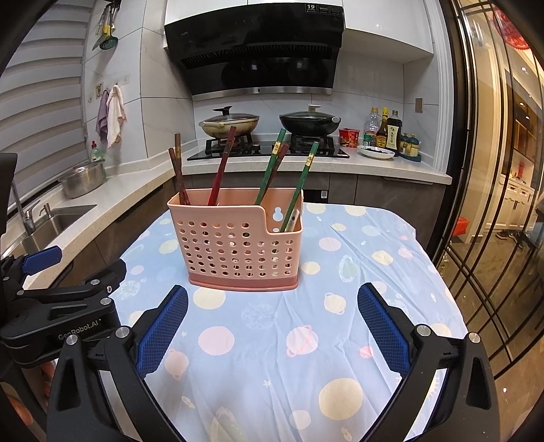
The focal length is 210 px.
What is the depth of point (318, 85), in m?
1.04
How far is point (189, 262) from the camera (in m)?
0.32
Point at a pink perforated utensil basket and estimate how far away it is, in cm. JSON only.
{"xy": [231, 247], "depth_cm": 28.6}
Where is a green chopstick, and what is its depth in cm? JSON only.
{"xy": [316, 145], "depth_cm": 28.5}
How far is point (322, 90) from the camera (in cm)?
107.1
